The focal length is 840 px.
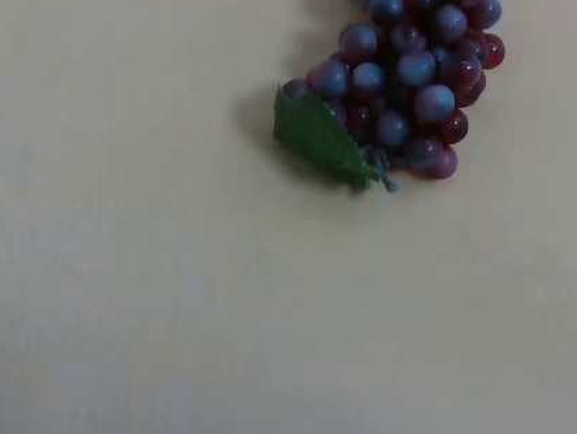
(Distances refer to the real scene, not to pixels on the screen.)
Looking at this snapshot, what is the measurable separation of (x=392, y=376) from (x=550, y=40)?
0.764ft

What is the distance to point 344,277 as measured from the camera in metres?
0.40

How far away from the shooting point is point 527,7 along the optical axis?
1.659ft

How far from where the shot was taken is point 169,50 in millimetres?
464

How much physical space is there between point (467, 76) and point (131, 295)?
0.19m

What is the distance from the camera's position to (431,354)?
38.5cm

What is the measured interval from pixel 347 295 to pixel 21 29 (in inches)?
9.22

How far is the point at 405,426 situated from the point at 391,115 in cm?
14.5

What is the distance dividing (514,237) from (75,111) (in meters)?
0.23

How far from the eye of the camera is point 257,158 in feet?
1.42

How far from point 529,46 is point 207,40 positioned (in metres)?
0.18

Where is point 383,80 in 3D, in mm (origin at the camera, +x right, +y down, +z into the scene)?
(46, -66, 406)

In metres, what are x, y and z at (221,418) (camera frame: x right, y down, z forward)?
(-0.029, 0.085, 0.362)

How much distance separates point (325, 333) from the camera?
0.39m

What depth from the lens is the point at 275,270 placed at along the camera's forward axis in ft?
1.31

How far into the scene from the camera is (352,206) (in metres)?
0.42

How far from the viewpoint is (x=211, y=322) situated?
1.258 feet

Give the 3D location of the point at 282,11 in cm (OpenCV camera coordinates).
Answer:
(-0.4, -12.0, 48.7)
